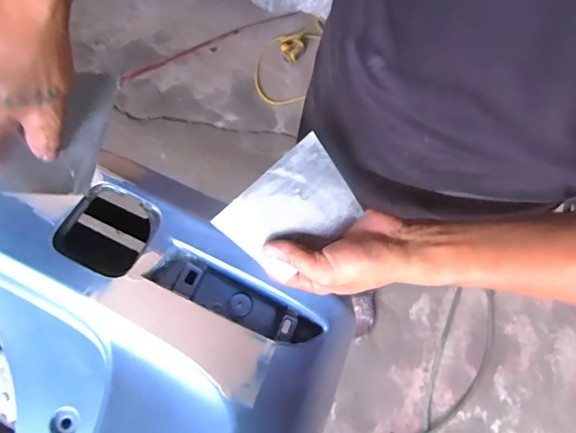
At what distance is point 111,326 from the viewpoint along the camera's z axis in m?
0.37

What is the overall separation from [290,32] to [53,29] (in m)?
1.36

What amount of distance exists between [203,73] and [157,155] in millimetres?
358

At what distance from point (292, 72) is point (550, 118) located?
132.4cm

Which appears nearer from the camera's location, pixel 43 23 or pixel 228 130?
pixel 43 23

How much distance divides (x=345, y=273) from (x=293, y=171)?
103mm

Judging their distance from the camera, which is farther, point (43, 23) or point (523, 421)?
point (523, 421)

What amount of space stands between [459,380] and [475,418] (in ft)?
0.33

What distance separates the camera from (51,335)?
41.5 centimetres

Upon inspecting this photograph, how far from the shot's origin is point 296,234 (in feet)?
1.25

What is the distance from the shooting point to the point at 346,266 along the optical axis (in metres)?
0.34

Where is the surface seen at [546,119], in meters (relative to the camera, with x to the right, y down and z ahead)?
(0.145, -0.055, 0.228)

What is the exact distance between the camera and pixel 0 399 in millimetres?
403

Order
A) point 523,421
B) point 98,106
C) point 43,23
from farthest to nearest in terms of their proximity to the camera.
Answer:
point 523,421, point 98,106, point 43,23

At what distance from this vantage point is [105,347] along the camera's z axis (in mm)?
369

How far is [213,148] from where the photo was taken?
1.38 m

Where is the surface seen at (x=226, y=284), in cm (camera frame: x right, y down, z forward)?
(-6.6, 7.2, 43.5)

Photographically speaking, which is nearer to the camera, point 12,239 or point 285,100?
point 12,239

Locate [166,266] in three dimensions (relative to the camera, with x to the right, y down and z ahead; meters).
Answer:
(-0.124, 0.050, 0.413)

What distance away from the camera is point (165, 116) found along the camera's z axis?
1.42m

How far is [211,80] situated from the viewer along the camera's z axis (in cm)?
146.2

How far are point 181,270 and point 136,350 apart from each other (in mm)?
86

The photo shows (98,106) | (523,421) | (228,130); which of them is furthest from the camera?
(228,130)
